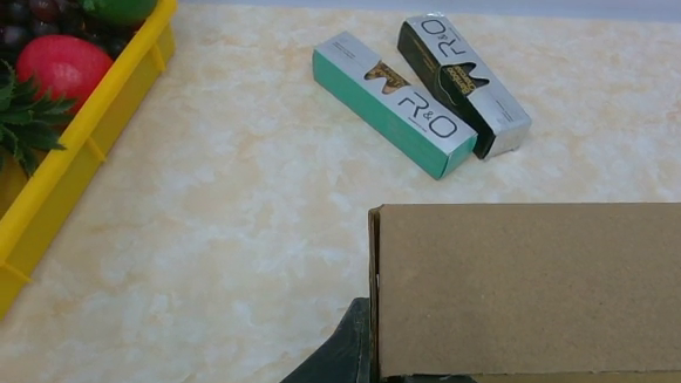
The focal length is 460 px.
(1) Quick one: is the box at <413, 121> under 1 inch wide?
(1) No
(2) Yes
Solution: (1)
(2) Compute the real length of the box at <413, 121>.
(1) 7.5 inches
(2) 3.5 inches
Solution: (1)
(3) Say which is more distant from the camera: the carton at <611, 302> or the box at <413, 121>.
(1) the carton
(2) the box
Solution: (2)
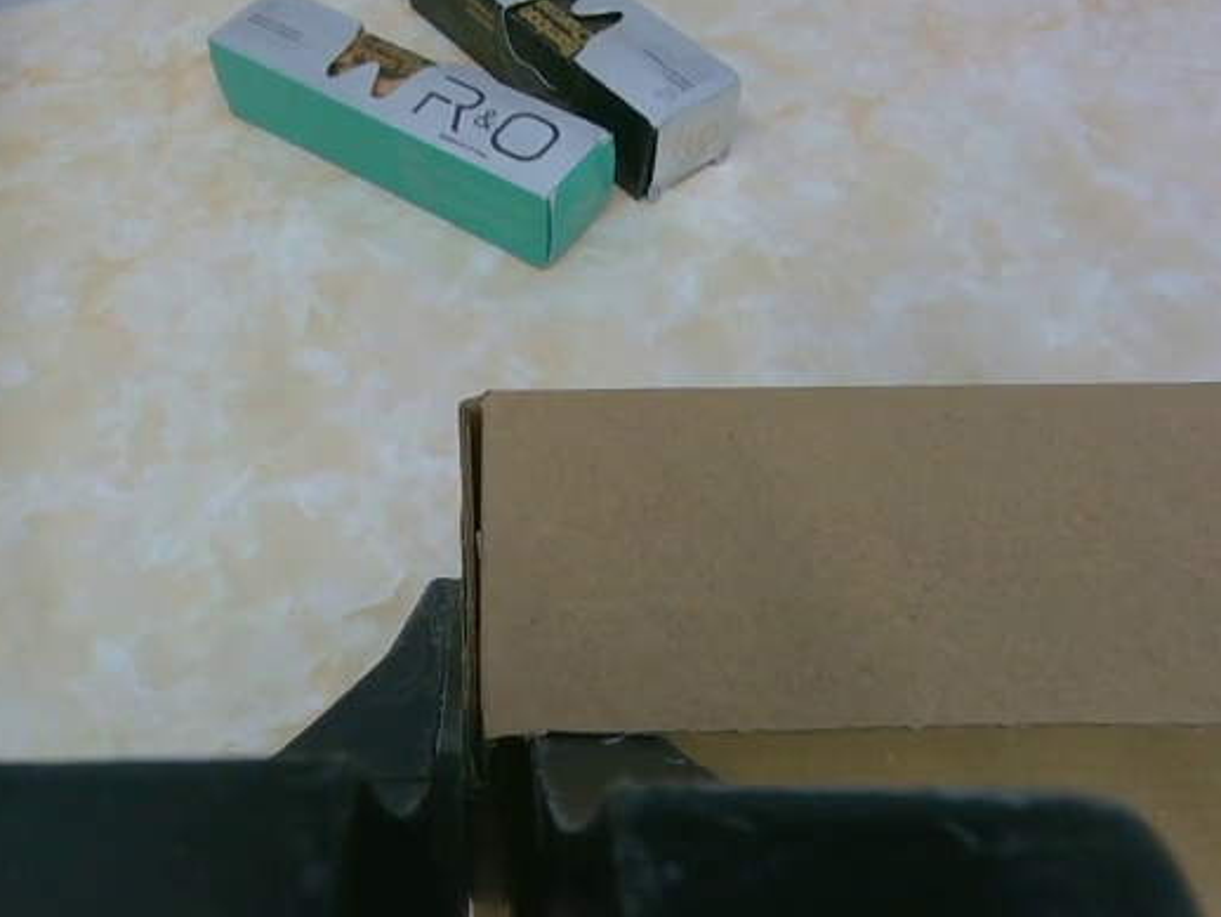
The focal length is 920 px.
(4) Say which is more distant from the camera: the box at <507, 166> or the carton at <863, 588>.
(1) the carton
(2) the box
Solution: (2)
